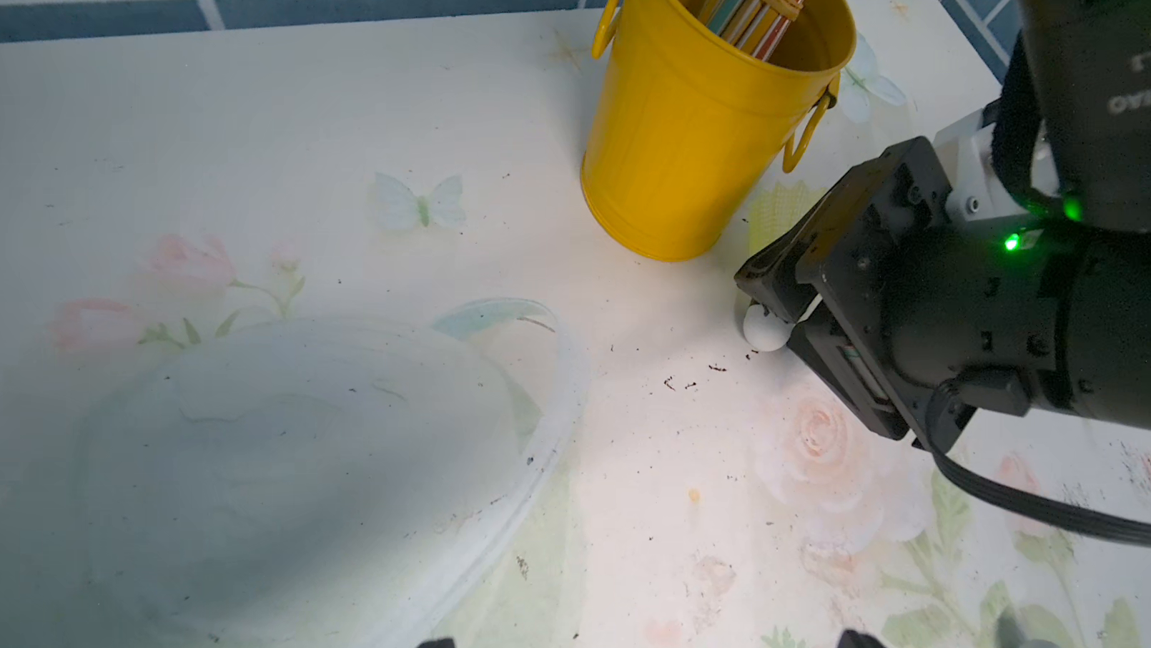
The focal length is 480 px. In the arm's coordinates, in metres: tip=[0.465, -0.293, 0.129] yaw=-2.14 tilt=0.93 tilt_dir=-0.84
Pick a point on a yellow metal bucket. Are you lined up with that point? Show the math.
Yellow metal bucket: at (688, 135)
Going straight down, the gripper lands at: (550, 621)
Gap right in the picture: about 0.030 m
Gap up in the picture: about 0.174 m
Picture right, in the arm's axes = (cos(yaw), sin(yaw)) = (cos(-2.14), sin(-2.14)) = (-0.539, -0.842)
Picture up, in the arm's axes = (-sin(yaw), cos(yaw)) = (0.842, -0.539)
Move = gap right * picture right + gap up * picture up = 0.030 * (-0.539, -0.842) + 0.174 * (0.842, -0.539) = (0.130, -0.119) m
New position = tip + move = (0.465, -0.293) + (0.130, -0.119) = (0.595, -0.412) m
Length of the move = sqrt(0.130^2 + (-0.119)^2) = 0.176 m
Lined up (within 0.02 m)? 0.176 >= 0.02, so no
